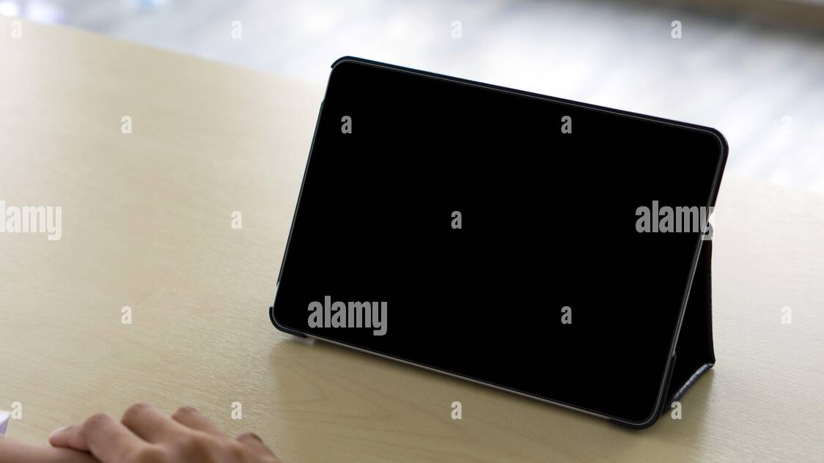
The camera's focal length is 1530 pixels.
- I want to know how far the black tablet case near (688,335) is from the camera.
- The distance from the camera to the black tablet case near (688,335) is 89.5 cm.
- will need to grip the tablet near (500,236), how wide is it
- The width across the tablet near (500,236) works out to 23.5 cm.
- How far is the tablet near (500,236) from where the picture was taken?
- Measured from the camera, the tablet near (500,236) is 89.9 cm away.
